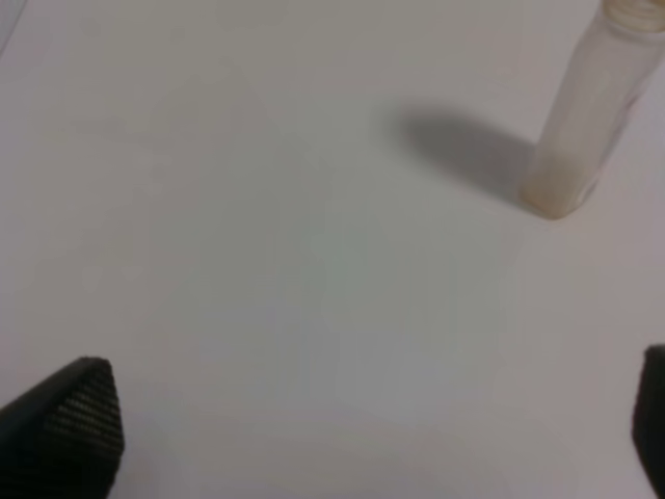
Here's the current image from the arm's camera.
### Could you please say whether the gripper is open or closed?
The gripper is open, with its two dark fingers far apart.

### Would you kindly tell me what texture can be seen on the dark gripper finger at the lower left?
It has a ridged texture of fine parallel lines.

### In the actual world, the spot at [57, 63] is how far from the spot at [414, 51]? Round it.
Close to 0.28 metres.

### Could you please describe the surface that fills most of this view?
It is a plain, smooth, pale grey or whitish surface.

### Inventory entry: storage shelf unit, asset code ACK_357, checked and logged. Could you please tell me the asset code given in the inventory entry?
The asset code is ACK_357.

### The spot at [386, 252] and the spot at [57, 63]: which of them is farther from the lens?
It's the spot at [57, 63].

